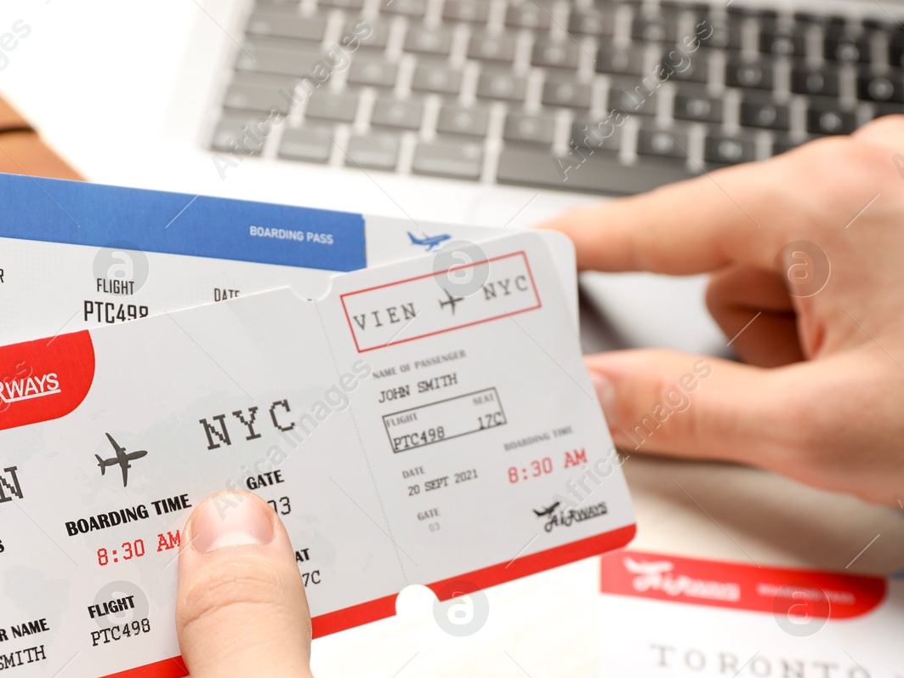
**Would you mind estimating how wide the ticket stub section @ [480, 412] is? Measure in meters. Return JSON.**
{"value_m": 0.05}

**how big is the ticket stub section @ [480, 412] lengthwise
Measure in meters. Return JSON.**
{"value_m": 0.08}

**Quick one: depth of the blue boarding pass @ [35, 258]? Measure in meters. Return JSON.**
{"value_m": 0.27}

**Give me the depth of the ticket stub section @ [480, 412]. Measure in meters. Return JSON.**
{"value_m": 0.27}

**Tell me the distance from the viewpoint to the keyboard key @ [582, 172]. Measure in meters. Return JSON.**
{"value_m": 0.38}

